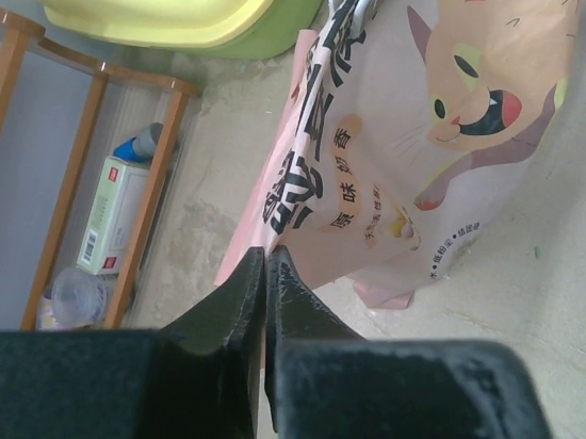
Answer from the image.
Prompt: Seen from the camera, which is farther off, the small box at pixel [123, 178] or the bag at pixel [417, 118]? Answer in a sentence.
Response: Comparing the small box at pixel [123, 178] with the bag at pixel [417, 118], the object at greater depth is the small box.

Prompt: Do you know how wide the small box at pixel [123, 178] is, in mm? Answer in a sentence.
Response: The real width of the small box at pixel [123, 178] is roughly 42mm.

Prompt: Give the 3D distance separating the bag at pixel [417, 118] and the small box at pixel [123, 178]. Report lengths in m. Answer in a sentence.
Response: Measured point to point, the bag at pixel [417, 118] and the small box at pixel [123, 178] are 0.306m apart.

